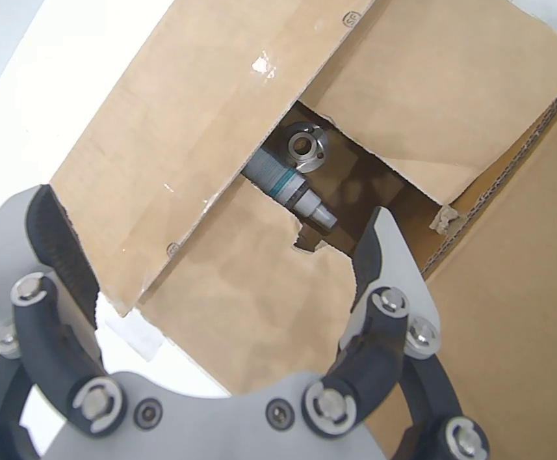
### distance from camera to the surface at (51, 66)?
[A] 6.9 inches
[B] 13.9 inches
B

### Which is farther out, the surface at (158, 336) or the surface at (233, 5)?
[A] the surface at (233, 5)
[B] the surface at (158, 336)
B

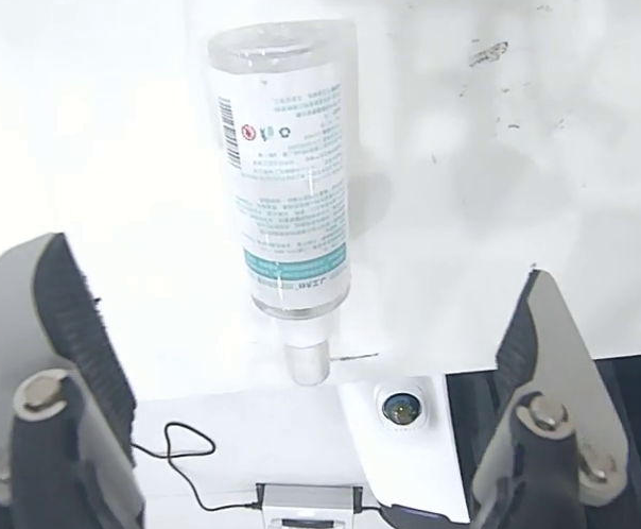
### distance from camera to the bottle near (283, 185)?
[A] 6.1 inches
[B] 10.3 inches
A

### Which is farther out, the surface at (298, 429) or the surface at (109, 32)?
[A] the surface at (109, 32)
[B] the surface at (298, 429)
B

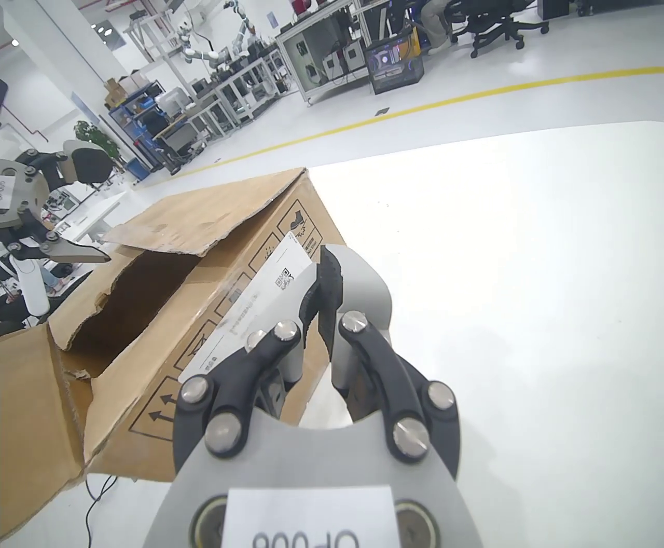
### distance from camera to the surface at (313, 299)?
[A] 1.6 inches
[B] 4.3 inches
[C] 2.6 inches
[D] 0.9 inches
B

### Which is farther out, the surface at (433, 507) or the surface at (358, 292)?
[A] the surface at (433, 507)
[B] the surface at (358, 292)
B

